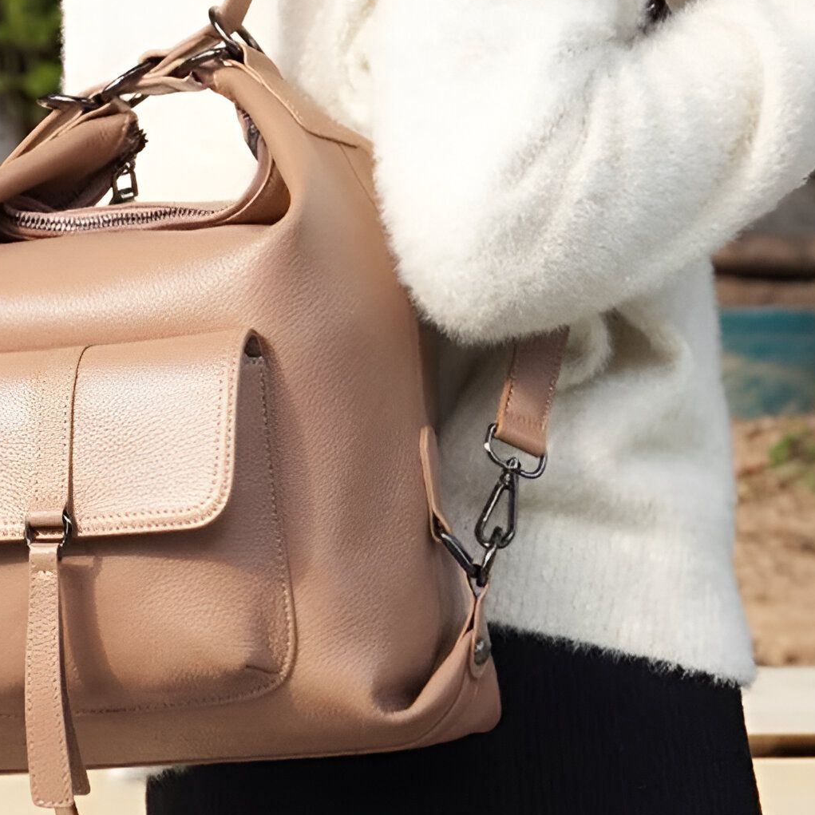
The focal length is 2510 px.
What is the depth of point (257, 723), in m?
1.161
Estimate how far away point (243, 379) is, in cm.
114.1
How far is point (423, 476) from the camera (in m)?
1.172
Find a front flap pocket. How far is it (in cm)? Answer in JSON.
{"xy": [123, 505], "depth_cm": 114.4}
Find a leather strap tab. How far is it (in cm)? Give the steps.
Pixel: (44, 594)
Endpoints: (47, 805), (55, 352)
Apparent size = sqrt((55 - 47)^2 + (805 - 352)^2) = 453 px
True size ≈ 20.6 cm
Distance = focal length * true size / apparent size = 2510 * 20.6 / 453 = 114.1 cm
